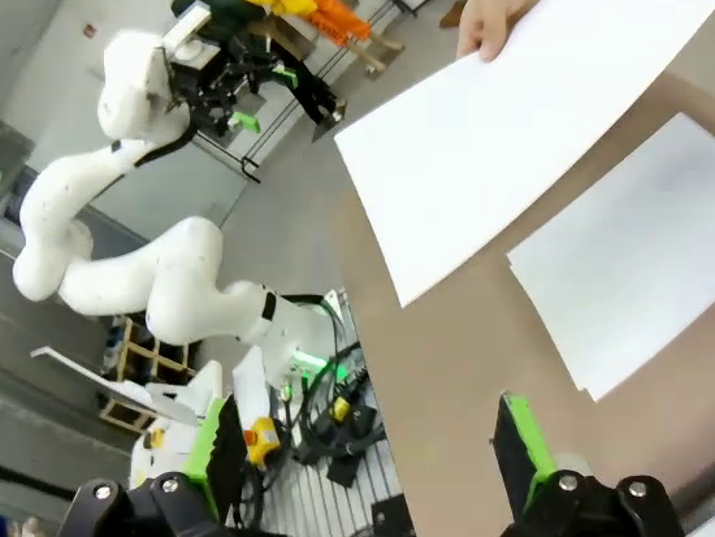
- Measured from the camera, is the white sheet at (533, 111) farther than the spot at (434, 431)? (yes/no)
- no
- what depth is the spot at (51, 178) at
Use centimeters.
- ~72.7 cm
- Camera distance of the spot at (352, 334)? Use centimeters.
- ~96.1 cm
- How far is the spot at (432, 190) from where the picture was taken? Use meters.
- ~0.322 m
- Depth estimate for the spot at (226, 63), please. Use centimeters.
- ~61.4 cm
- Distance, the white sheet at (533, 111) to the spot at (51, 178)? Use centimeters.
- ~81.3 cm
